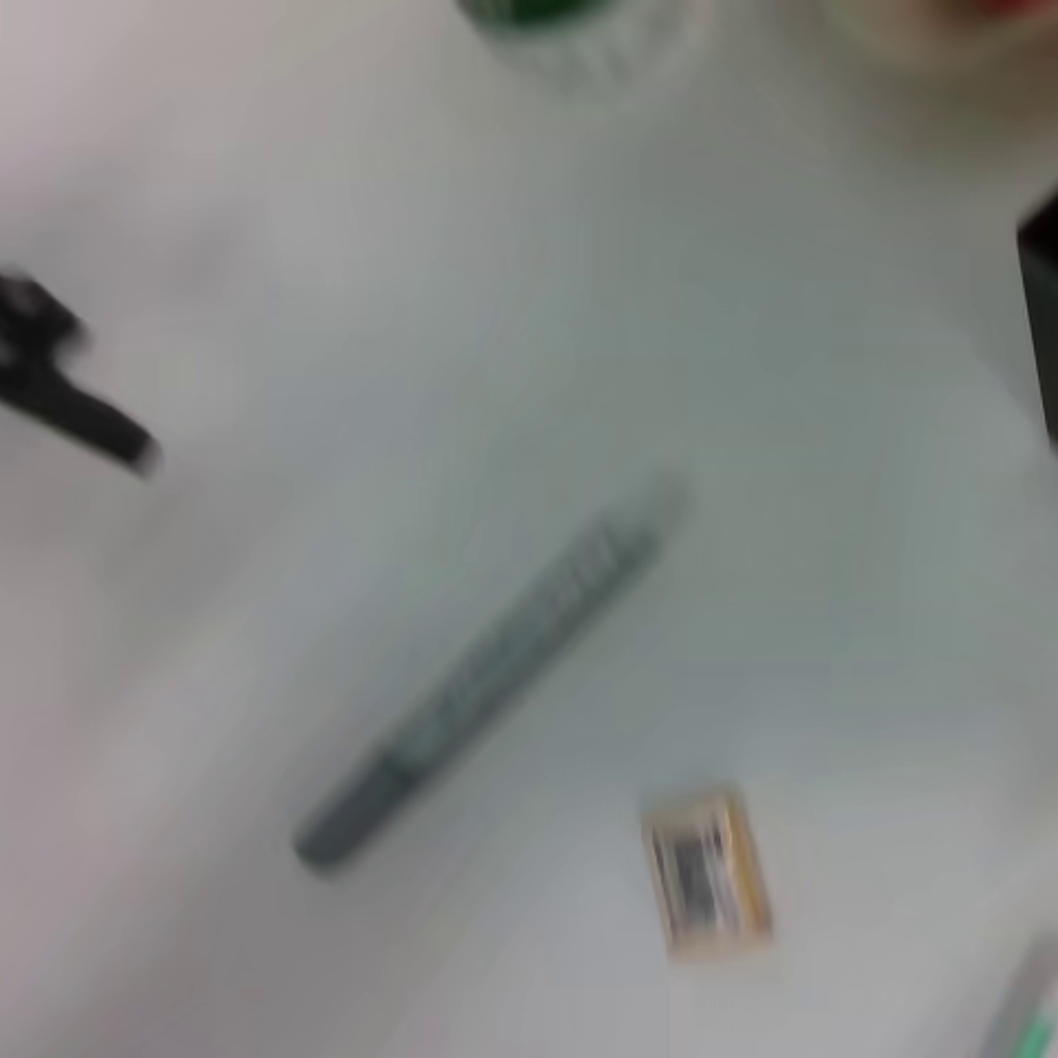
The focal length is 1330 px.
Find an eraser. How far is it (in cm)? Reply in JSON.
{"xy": [708, 876], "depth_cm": 29.4}
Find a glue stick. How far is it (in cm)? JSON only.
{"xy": [1056, 1015], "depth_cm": 27.3}
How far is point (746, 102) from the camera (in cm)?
35.5
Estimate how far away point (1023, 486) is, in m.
0.305
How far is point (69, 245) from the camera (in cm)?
41.0
